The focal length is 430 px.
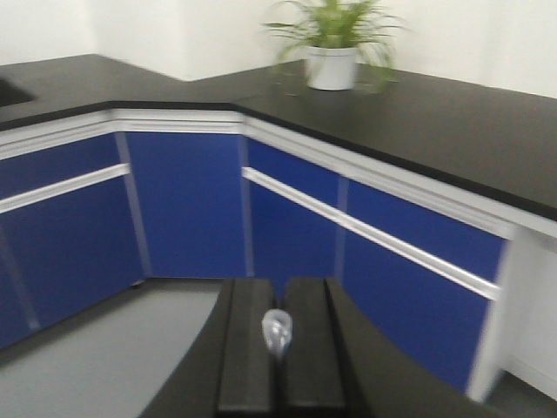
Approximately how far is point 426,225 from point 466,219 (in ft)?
0.295

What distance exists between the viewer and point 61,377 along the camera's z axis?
1299 mm

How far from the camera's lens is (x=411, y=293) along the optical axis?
39.84 inches

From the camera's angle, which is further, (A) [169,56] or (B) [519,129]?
(A) [169,56]

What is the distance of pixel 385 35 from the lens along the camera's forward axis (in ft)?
5.096

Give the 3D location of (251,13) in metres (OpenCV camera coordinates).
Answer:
(-0.092, -0.625, 1.483)

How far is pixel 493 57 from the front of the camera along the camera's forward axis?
1.352 metres

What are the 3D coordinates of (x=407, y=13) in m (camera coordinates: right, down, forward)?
(0.447, -0.625, 1.486)

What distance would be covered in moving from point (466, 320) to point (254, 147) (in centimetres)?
69.0

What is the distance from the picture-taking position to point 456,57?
56.31 inches

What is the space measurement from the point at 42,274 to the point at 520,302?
4.200 ft

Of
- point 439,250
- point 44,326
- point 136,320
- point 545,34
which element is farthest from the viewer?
point 136,320

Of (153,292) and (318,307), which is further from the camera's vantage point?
(153,292)

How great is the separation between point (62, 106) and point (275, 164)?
0.608 meters

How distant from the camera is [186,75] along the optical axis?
1.394 metres

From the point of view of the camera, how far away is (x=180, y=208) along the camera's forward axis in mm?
1385

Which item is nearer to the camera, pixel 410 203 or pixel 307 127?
pixel 410 203

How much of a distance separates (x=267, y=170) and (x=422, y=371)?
1.154m

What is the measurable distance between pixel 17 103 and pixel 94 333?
0.763 m

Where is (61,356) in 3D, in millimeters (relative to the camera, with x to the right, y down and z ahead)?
(-681, 510, 1364)

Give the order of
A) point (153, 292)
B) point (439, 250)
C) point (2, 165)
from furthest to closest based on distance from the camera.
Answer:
point (153, 292) → point (2, 165) → point (439, 250)

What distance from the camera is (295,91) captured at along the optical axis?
51.30 inches

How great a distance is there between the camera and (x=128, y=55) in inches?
63.17
